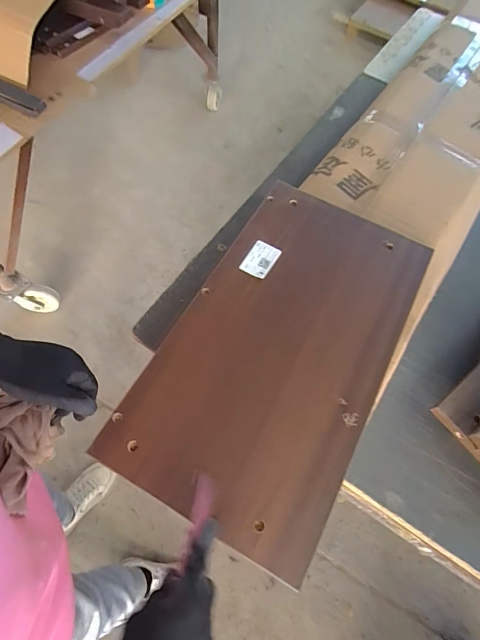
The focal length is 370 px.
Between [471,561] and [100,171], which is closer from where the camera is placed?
[471,561]

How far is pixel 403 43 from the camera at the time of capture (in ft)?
3.349

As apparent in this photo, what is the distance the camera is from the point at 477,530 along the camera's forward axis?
477 mm

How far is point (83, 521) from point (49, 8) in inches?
54.96

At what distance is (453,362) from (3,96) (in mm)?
1127

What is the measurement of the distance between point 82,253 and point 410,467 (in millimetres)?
1372

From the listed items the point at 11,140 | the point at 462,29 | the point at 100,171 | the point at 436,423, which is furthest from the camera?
the point at 100,171

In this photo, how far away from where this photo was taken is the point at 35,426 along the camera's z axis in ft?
1.332

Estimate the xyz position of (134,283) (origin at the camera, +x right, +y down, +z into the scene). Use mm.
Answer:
(-413, -144, 1432)

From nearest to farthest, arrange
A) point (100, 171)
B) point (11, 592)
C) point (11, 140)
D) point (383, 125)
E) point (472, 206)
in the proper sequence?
point (11, 592), point (472, 206), point (383, 125), point (11, 140), point (100, 171)

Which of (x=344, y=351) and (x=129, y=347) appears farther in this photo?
(x=129, y=347)

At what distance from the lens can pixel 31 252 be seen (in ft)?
4.694

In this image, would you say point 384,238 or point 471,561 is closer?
point 471,561

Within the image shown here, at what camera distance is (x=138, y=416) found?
44.4 centimetres

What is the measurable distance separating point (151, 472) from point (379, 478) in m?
0.307

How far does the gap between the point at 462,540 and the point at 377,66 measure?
1.089 m

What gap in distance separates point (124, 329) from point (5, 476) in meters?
0.900

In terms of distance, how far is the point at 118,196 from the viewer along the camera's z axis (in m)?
1.690

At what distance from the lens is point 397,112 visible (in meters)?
0.787

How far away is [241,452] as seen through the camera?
432 mm

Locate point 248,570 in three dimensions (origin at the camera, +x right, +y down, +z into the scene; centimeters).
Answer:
(2.5, 69.7, 102.1)

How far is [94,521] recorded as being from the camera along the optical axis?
3.493 feet

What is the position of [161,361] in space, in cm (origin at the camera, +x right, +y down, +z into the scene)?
(-10.2, 5.4, 47.8)
